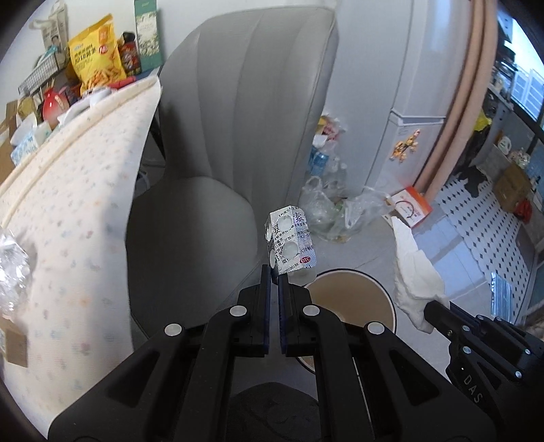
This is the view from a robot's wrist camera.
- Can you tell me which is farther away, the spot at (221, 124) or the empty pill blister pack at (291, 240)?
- The spot at (221, 124).
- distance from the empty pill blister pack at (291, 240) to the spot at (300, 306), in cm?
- 4.3 cm.
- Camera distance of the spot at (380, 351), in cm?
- 5.2 cm.
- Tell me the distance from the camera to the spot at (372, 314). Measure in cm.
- 43.8 cm.
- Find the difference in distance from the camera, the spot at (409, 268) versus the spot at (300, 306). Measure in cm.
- 6.1 cm.
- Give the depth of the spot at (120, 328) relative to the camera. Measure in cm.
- 9.7 cm.
